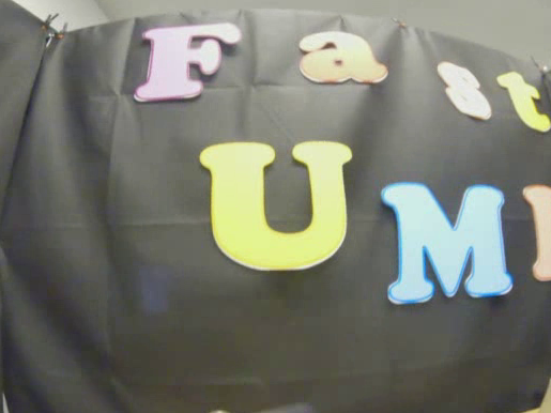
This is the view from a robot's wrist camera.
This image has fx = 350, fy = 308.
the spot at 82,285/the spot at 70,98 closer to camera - the spot at 82,285
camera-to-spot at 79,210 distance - 740 mm
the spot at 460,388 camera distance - 629 mm
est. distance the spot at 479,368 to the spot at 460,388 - 75 mm
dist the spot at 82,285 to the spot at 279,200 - 517 mm
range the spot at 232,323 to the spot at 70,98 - 864 mm
